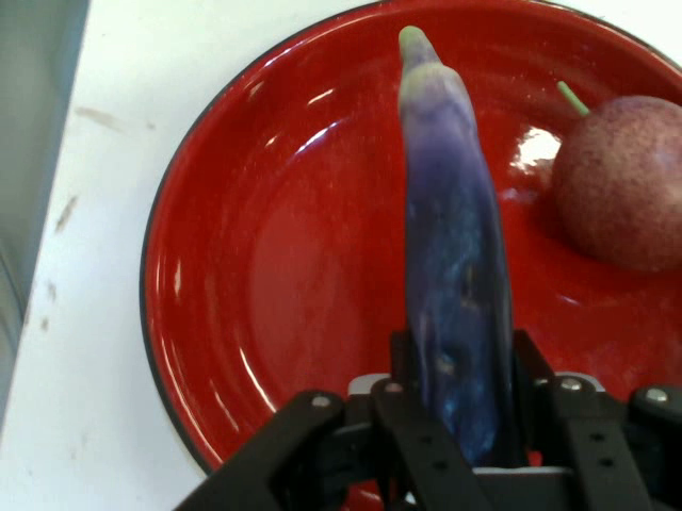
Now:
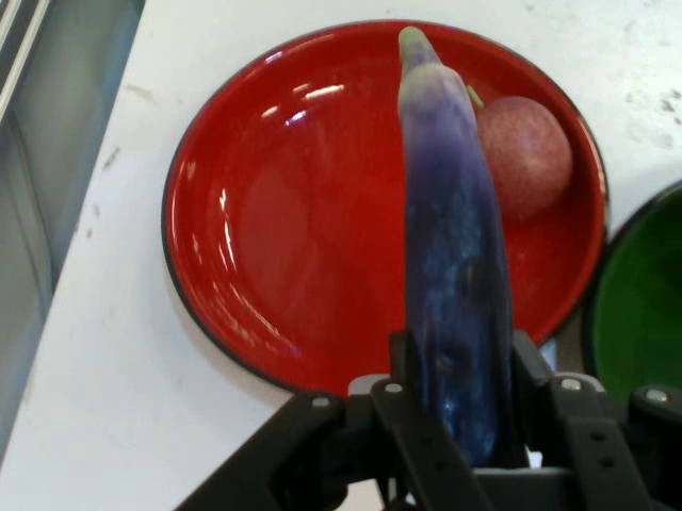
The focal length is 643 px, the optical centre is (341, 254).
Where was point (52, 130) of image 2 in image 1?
[4, 153]
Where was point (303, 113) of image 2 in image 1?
[322, 132]
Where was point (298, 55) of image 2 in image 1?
[313, 53]
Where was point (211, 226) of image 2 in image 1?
[211, 305]
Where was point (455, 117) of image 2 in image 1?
moved
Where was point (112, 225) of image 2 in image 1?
[72, 309]
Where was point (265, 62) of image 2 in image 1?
[268, 66]
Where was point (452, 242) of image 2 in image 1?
moved
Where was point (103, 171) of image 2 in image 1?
[56, 234]
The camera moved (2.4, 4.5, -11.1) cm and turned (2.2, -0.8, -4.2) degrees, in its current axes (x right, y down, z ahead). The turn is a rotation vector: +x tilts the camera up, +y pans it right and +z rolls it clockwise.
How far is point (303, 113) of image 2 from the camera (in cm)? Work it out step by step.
Match in image 1: (322, 132)
Lens distortion: small
With the camera's turn undone = (322, 132) rotated by (-2.2, 0.8, 4.2) degrees = (339, 157)
Parallax in y = 157 - 113 = 44 px
Pixels from centre = 157 - 254 = -97 px
Depth = (focal length * move down - pixels from centre * move ahead) / parallax = (643 * 4.5 - (-97) * (-11.1)) / 44 = (2893.5 - 1076.7) / 44 = 1816.8 / 44 = 41.3 cm
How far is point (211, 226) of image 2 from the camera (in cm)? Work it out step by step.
Match in image 1: (211, 305)
Lens distortion: small
With the camera's turn undone = (211, 305) rotated by (-2.2, 0.8, 4.2) degrees = (216, 320)
Parallax in y = 320 - 226 = 94 px
Pixels from centre = 320 - 254 = 66 px
Depth = (focal length * move down - pixels from centre * move ahead) / parallax = (643 * 4.5 - 66 * (-11.1)) / 94 = (2893.5 - (-732.6)) / 94 = 3626.1 / 94 = 38.6 cm
